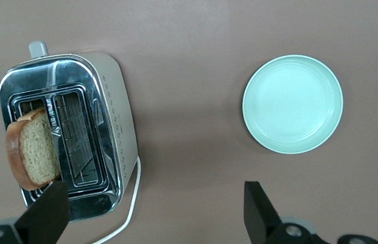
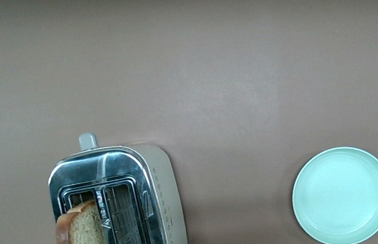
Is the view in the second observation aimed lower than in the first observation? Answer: no
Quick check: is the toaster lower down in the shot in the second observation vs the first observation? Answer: yes
